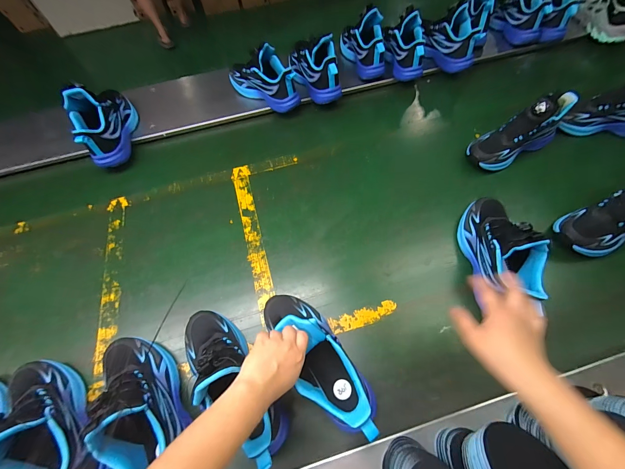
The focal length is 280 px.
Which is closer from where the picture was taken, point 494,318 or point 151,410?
point 494,318

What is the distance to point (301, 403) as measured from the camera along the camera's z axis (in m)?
0.463

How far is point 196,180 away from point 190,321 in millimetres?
360

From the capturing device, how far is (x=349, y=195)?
65.3 centimetres

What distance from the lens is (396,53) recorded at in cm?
78.3

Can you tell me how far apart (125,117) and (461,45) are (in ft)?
2.945

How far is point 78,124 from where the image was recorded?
0.662m

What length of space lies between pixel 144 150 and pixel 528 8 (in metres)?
1.143

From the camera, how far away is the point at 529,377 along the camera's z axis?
0.952 feet

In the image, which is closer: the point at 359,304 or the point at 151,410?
the point at 151,410

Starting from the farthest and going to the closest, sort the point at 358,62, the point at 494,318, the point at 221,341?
the point at 358,62 > the point at 221,341 > the point at 494,318

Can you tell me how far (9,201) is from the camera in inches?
29.28

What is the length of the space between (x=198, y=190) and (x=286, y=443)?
543 mm

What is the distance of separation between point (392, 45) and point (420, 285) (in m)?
0.668

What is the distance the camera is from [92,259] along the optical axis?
1.964 feet

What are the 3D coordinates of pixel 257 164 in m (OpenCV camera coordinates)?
(-0.138, -0.174, 0.712)

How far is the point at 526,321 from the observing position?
0.334 m

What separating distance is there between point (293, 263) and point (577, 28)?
1164 mm

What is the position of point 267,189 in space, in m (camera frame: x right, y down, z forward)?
(-0.105, -0.105, 0.672)

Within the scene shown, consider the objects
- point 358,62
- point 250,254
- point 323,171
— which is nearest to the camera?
point 250,254

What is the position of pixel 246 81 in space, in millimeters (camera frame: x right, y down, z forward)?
(-179, -414, 772)

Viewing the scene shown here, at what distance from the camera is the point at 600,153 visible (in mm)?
674

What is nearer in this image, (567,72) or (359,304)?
(359,304)
